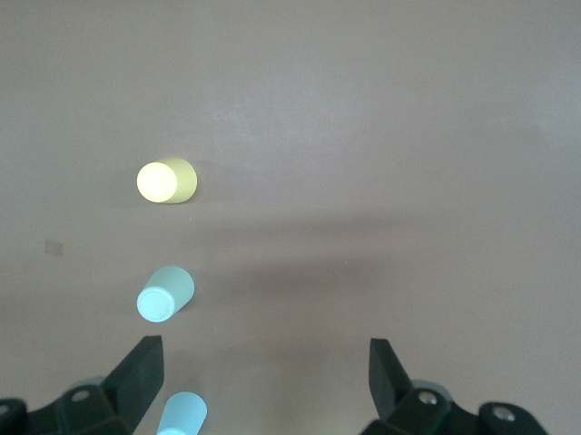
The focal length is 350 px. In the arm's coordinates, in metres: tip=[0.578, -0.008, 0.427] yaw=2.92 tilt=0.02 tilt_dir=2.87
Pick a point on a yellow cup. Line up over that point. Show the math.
Yellow cup: at (166, 180)
Spot straight below the gripper: (279, 224)
Gap right in the image ≈ -0.157 m
Gap up in the image ≈ 0.077 m
Image right, in the arm's axes = (cos(yaw), sin(yaw)) = (cos(2.92), sin(2.92)) = (-0.976, 0.220)
Image up, in the arm's axes = (-sin(yaw), cos(yaw)) = (-0.220, -0.976)
Move = gap right × image right + gap up × image up = -0.157 × (-0.976, 0.220) + 0.077 × (-0.220, -0.976) = (0.136, -0.110) m
New position = tip + move = (0.578, -0.008) + (0.136, -0.110) = (0.714, -0.118) m
Length of the move = √(0.136² + (-0.110)²) = 0.175 m
Lined up to begin with (within 0.02 m)? 0.175 ≥ 0.02, so no
